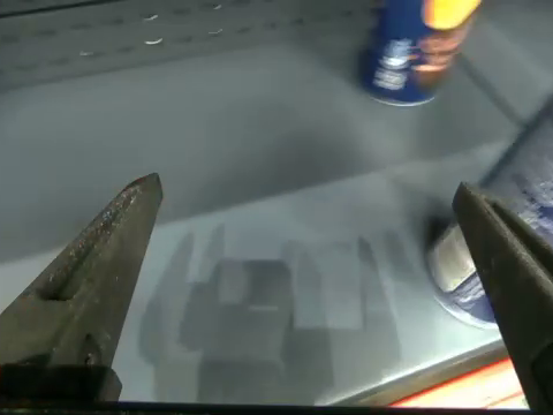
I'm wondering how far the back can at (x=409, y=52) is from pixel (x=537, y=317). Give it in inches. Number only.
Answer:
9.4
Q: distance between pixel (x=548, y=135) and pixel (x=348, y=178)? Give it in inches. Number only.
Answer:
5.1
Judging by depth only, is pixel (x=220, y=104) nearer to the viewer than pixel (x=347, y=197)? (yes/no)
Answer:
no
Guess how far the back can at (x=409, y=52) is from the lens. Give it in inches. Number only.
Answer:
10.9
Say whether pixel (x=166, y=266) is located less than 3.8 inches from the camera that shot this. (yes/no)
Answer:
no
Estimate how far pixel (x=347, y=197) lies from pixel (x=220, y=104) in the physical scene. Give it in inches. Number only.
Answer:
4.9
